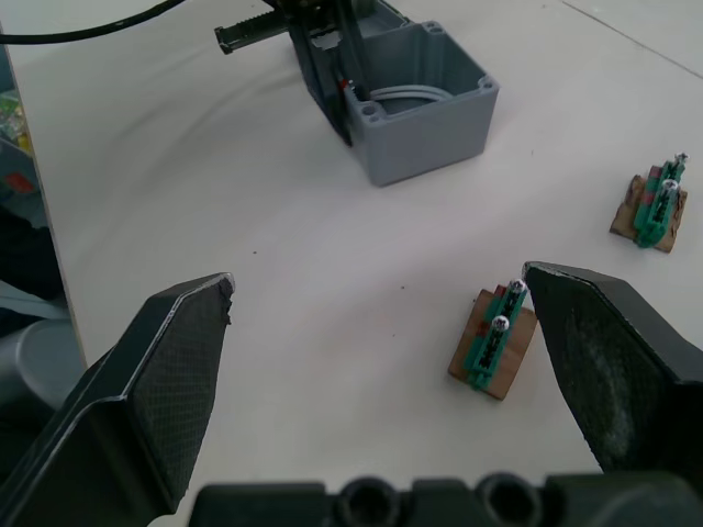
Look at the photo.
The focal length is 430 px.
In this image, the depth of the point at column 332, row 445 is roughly 0.172 metres.
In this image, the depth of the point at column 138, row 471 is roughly 0.064 metres.
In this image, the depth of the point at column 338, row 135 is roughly 0.265 metres.
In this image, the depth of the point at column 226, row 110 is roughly 0.292 metres.
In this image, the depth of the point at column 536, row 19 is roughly 0.308 metres.
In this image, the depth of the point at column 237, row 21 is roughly 0.348 metres.
